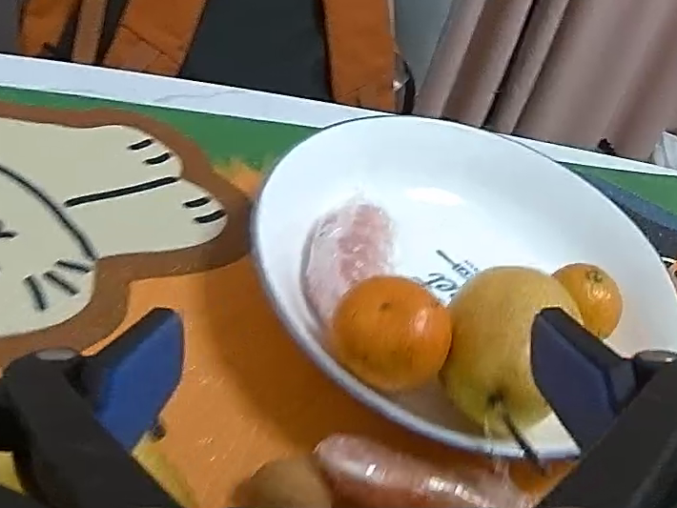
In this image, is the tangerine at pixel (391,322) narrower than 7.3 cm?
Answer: Yes
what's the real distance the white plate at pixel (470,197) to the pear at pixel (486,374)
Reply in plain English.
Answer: They're about 15.3 cm apart.
